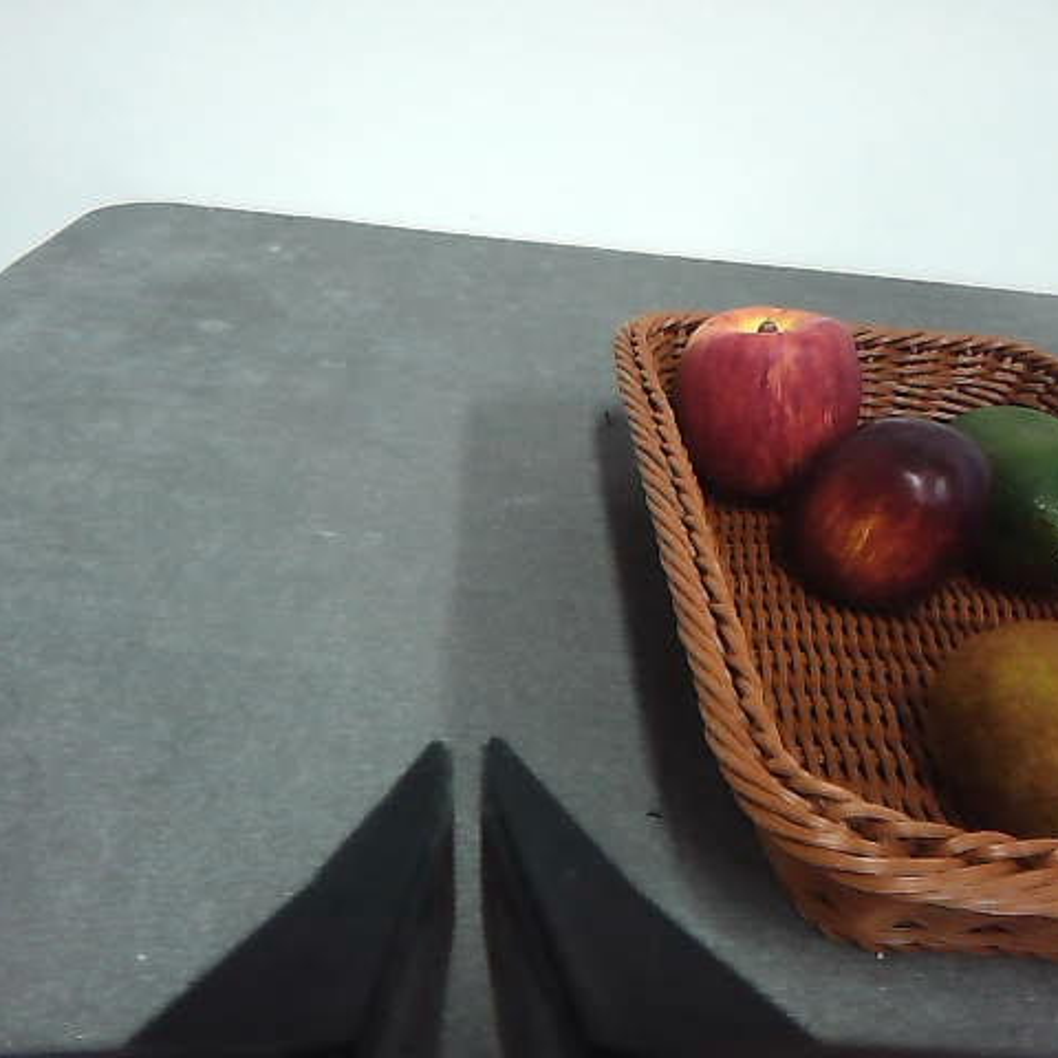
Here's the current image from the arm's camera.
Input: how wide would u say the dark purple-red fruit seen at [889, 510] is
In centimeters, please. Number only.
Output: 6.6
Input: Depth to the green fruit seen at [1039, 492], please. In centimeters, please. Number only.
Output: 33.7
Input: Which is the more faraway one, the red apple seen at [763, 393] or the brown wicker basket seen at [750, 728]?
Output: red apple
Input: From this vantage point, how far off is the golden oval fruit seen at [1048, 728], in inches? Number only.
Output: 9.6
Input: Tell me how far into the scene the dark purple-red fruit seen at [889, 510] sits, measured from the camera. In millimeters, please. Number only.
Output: 318
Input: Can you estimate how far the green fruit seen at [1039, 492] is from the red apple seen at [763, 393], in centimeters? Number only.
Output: 9.6
